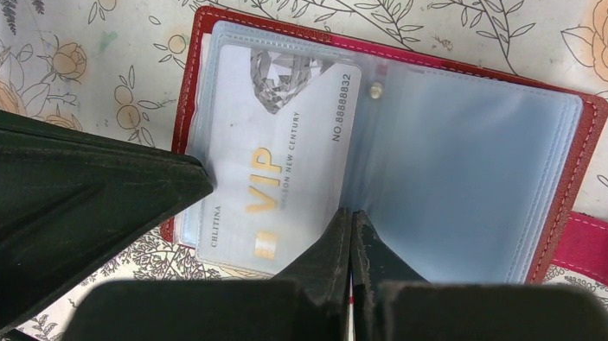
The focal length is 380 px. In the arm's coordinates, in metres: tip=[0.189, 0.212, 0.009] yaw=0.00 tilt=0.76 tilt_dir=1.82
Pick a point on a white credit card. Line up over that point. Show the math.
White credit card: at (284, 94)
Going straight down, the gripper lands at: (355, 214)
Gap right in the picture ~ -0.023 m
Gap up in the picture ~ 0.048 m
Picture right, in the arm's axes = (cos(yaw), sin(yaw)) = (cos(0.00), sin(0.00)) = (1.000, 0.000)
Picture up, in the arm's axes = (-sin(yaw), cos(yaw)) = (0.000, 1.000)
Move = gap right * picture right + gap up * picture up = -0.023 * (1.000, 0.000) + 0.048 * (0.000, 1.000) = (-0.023, 0.048) m
New position = tip + move = (0.189, 0.212) + (-0.023, 0.048) = (0.166, 0.260) m
Distance to move = sqrt((-0.023)**2 + 0.048**2) = 0.053 m
Lined up before the move (within 0.02 m)? 0.053 >= 0.02, so no
